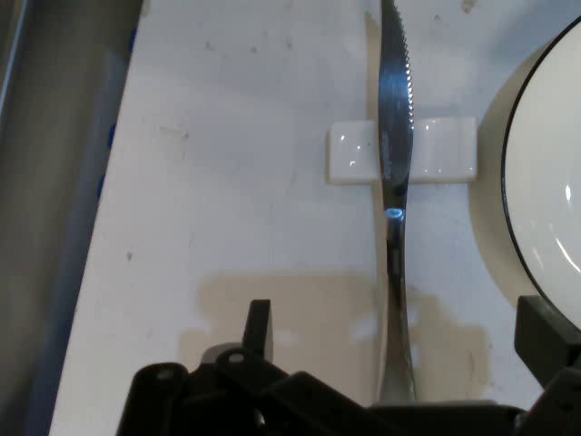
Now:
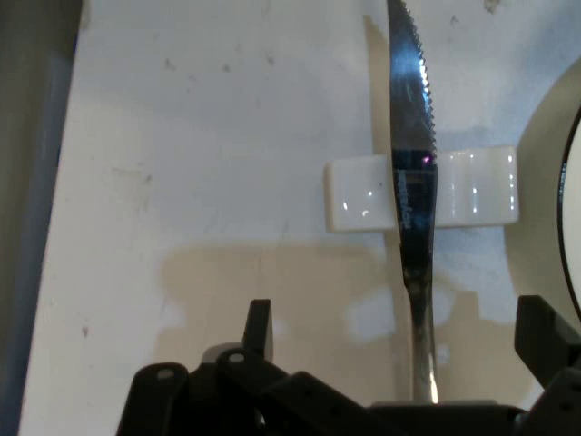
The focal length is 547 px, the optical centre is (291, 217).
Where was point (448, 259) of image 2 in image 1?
[422, 209]
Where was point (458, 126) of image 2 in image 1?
[436, 102]
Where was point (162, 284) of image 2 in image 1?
[191, 220]
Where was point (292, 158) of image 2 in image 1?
[301, 123]
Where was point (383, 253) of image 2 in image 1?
[369, 202]
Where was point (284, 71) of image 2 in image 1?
[299, 54]
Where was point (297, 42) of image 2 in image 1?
[311, 31]
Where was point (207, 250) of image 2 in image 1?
[229, 194]
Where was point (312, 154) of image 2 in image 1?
[318, 121]
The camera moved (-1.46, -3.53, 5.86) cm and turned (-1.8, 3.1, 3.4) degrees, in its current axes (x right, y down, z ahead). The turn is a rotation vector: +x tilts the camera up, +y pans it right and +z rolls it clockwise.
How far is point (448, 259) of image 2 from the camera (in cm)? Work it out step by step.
Match in image 1: (422, 209)
Lens distortion: small
With the camera's turn undone = (422, 209) rotated by (1.8, -3.1, -3.4) degrees = (390, 185)
Parallax in y = 185 - 259 = -74 px
Pixels from centre = 185 - 217 = -32 px
Depth = (focal length * move down - pixels from centre * move ahead) / parallax = (547 * (-3.53) - (-32) * 5.86) / (-74) = (-1930.91 - (-187.52)) / (-74) = -1743.39 / (-74) = 23.6 cm
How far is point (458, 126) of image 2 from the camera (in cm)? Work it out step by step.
Match in image 1: (436, 102)
Lens distortion: small
With the camera's turn undone = (436, 102) rotated by (1.8, -3.1, -3.4) degrees = (398, 78)
Parallax in x = 398 - 458 = -60 px
Pixels from centre = 398 - 291 = 107 px
Depth = (focal length * move right - pixels from centre * move ahead) / parallax = (547 * (-1.46) - 107 * 5.86) / (-60) = (-798.62 - 627.02) / (-60) = -1425.64 / (-60) = 23.8 cm
